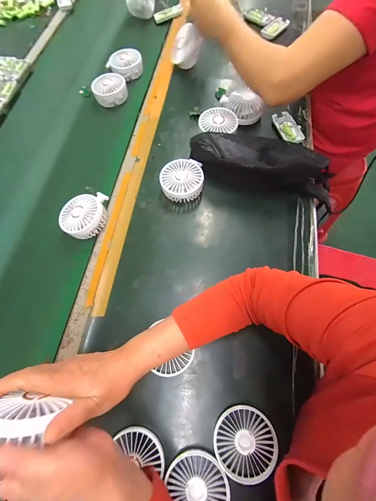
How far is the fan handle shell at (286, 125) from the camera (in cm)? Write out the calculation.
Opposite edges: (281, 112), (300, 143)
Physical span ≈ 8.7 cm
Apparent span = √((300 - 281)² + (143 - 112)²) = 36 px
Focal length ≈ 230 px
Depth = focal length · physical span / apparent span = 230 · 8.7 / 36 = 55.6 cm
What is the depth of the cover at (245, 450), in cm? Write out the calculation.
Opposite edges: (245, 405), (246, 485)
Physical span ≈ 11.8 cm
Apparent span = √((246 - 245)² + (485 - 405)²) = 80 px
Depth = focal length · physical span / apparent span = 230 · 11.8 / 80 = 33.9 cm
